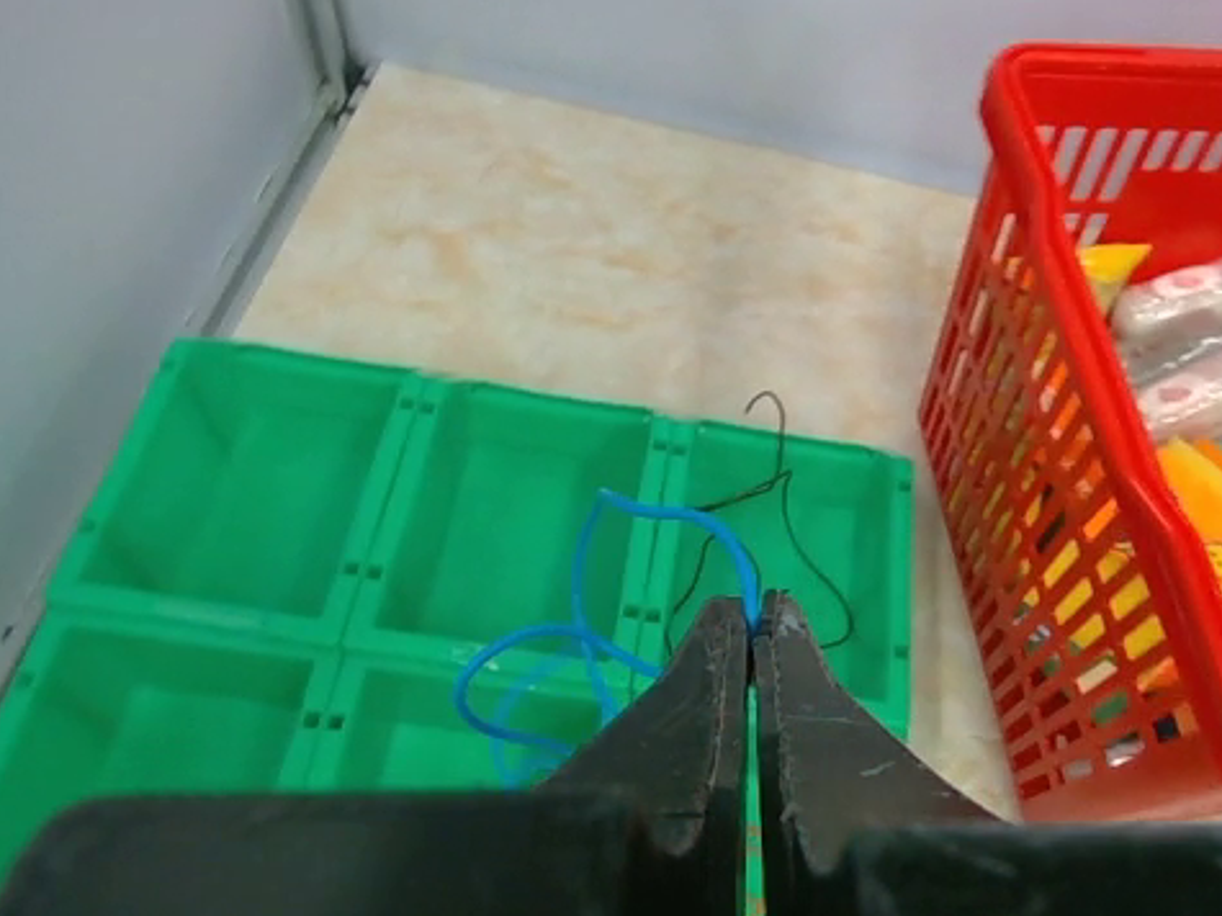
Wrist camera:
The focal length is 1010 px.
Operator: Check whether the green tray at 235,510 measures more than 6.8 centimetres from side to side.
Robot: Yes.
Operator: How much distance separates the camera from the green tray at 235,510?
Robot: 51.6 centimetres.
